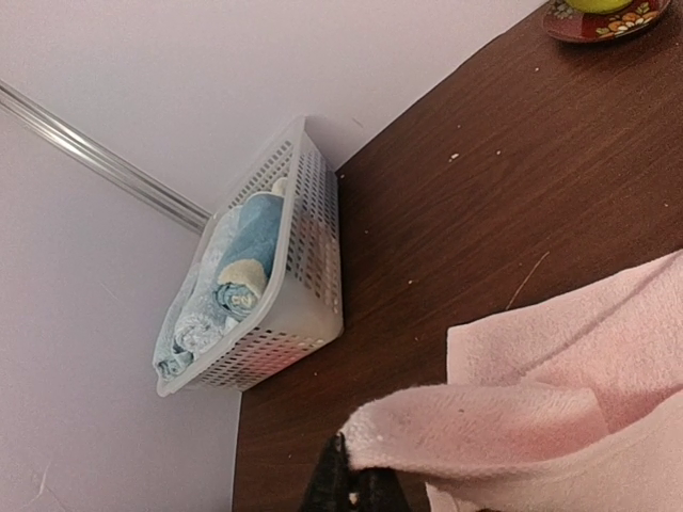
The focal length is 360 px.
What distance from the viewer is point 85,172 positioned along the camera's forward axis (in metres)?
0.469

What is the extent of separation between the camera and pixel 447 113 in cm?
39.3

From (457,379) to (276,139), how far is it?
42.9 cm

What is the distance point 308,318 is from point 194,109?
379 millimetres

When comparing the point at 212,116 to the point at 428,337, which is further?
the point at 212,116

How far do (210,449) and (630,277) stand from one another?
1.540 ft

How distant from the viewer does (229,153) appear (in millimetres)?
526

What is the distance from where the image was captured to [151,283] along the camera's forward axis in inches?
18.84

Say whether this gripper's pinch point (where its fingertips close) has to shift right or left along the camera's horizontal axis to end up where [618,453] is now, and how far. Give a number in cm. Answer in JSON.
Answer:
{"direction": "right", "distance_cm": 12.6}

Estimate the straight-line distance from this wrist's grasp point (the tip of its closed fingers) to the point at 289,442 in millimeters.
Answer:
259

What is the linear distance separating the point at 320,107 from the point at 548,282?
399mm

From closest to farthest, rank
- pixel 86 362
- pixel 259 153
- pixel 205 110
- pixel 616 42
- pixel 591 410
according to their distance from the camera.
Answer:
pixel 591 410
pixel 616 42
pixel 86 362
pixel 205 110
pixel 259 153

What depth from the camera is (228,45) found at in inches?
15.85

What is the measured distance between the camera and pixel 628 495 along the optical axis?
0.353ft

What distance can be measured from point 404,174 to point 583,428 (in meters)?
0.321

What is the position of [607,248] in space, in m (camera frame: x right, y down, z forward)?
(0.159, -0.012, 0.184)

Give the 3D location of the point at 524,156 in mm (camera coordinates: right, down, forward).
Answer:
(148, -94, 273)

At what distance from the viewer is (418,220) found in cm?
33.8

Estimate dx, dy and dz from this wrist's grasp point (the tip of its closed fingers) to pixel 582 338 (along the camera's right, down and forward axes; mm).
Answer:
(129, -12, 79)

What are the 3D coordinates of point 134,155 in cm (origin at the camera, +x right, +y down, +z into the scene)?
(-36.1, -18.7, 50.9)

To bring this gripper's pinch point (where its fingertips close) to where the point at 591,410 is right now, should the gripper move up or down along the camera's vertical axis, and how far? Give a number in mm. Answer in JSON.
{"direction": "down", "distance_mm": 20}

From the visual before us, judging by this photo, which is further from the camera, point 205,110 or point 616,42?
point 205,110

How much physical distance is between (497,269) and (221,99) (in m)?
0.437

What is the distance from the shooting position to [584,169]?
220mm

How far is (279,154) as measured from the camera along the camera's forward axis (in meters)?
0.512

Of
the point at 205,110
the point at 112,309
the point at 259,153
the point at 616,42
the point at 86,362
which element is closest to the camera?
the point at 616,42
